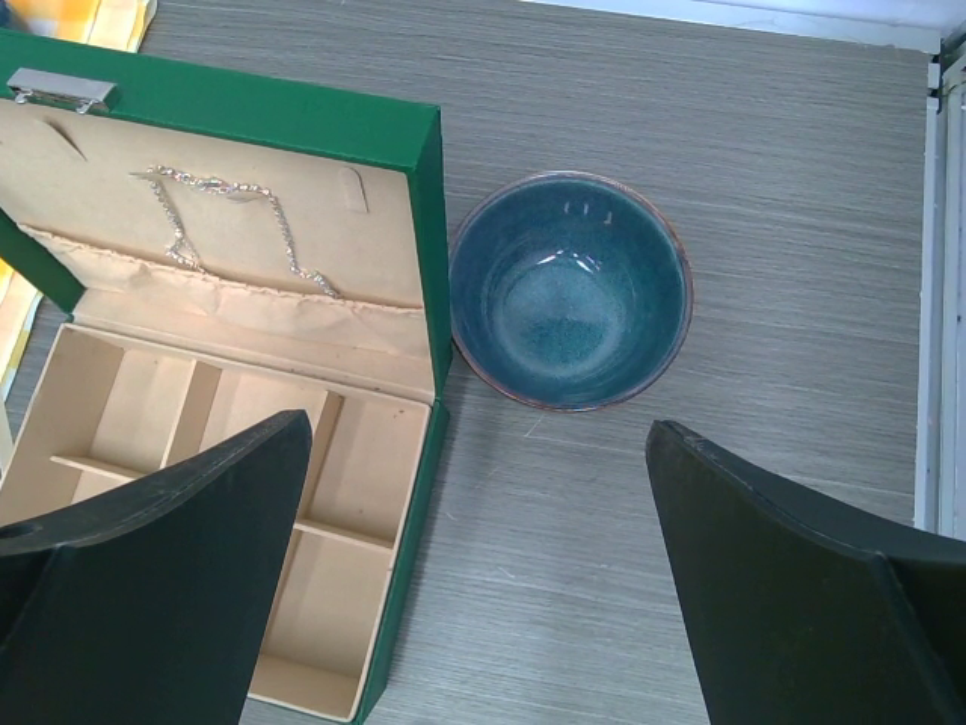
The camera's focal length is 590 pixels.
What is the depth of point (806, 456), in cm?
36.7
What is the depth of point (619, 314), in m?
0.375
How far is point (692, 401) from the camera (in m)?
0.377
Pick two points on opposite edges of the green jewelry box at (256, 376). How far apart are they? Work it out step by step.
Real size ≈ 23.0 cm
Opposite edges: (43, 376), (446, 376)
Size in pixels = 446 - 43 = 403 px
